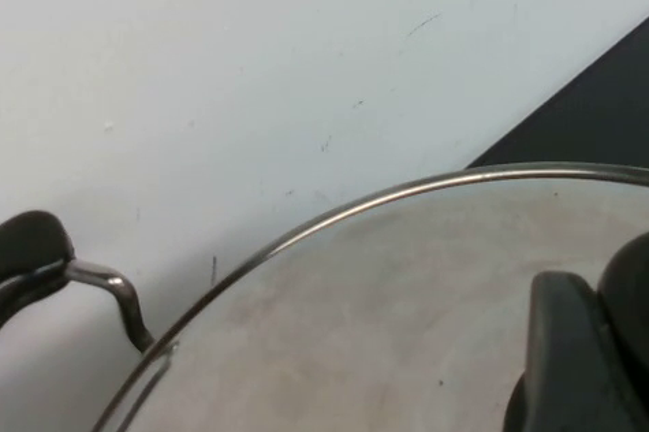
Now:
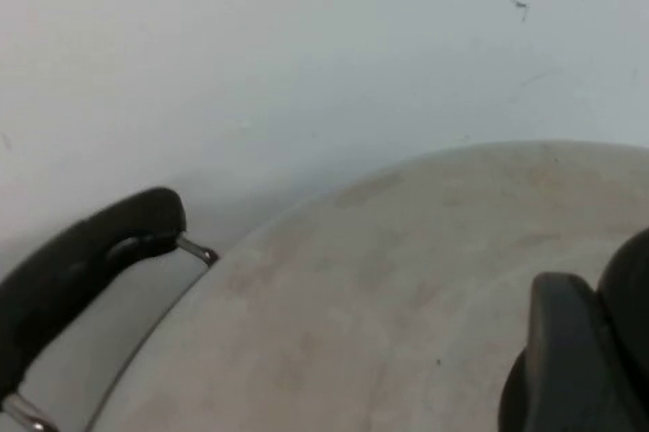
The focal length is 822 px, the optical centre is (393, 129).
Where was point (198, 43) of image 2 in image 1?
[46, 20]
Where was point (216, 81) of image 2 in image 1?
[77, 66]
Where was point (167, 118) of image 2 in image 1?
[22, 121]
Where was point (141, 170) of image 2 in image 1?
[0, 192]
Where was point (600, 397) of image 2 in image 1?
on the gripper
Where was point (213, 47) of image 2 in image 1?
[66, 23]
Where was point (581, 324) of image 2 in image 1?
on the gripper
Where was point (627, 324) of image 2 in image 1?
on the gripper
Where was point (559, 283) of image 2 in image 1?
on the gripper
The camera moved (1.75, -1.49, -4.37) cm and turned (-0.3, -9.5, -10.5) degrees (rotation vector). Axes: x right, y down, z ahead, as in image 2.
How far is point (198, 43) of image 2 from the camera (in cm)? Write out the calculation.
Match in image 1: (46, 20)
Lens distortion: small
With the camera's turn undone = (46, 20) rotated by (0.3, 9.5, 10.5) degrees = (221, -25)
Disparity in y = -25 − 43 = -68 px
Pixels from centre = -25 − 129 = -154 px
Depth = (focal length × move down − pixels from centre × move ahead) ÷ disparity = (822 × (-1.49) − (-154) × (-4.37)) ÷ (-68) = (-1224.78 − 672.98) ÷ (-68) = -1897.76 ÷ (-68) = 27.9 cm
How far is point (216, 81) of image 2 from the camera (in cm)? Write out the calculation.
Match in image 1: (77, 66)
Lens distortion: small
With the camera's turn undone = (77, 66) rotated by (0.3, 9.5, 10.5) degrees = (241, 23)
Disparity in y = 23 − 81 = -58 px
Pixels from centre = 23 − 129 = -106 px
Depth = (focal length × move down − pixels from centre × move ahead) ÷ disparity = (822 × (-1.49) − (-106) × (-4.37)) ÷ (-58) = (-1224.78 − 463.22) ÷ (-58) = -1688 ÷ (-58) = 29.1 cm
